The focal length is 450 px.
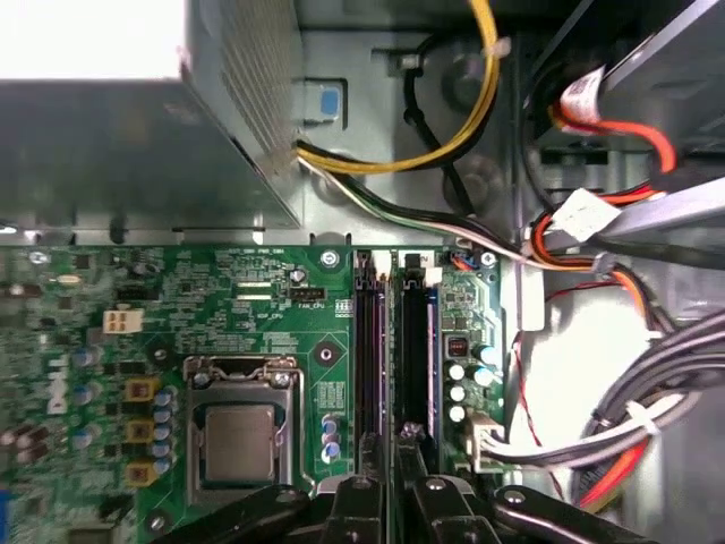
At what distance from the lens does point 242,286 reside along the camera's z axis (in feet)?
0.675

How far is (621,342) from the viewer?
0.223 meters

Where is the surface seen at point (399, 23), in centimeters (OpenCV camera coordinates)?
(1.9, -12.4, 21.6)

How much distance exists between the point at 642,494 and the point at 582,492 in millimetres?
97

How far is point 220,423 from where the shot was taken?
19.7cm

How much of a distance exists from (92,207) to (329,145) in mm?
108

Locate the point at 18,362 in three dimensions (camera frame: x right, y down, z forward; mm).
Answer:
(-156, 38, 202)

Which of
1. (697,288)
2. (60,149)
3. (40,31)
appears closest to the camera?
(40,31)

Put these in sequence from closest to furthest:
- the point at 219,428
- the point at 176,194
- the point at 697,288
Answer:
the point at 176,194, the point at 697,288, the point at 219,428

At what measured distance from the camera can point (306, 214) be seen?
0.217 m

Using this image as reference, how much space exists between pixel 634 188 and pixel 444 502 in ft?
0.395

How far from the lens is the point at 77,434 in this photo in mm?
200

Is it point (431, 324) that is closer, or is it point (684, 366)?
point (684, 366)

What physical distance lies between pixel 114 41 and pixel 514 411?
0.211 m

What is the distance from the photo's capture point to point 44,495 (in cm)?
19.9

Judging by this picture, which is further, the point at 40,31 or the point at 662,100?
the point at 662,100

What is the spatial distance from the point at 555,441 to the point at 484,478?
0.050 metres

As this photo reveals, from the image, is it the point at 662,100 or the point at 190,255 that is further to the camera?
the point at 190,255

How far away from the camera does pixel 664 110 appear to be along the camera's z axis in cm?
16.8

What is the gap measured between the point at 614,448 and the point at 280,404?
13.1cm

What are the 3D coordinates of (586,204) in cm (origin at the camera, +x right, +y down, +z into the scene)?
(6.6, -2.2, 13.1)

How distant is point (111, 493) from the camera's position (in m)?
0.200

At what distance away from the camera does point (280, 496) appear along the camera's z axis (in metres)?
0.094
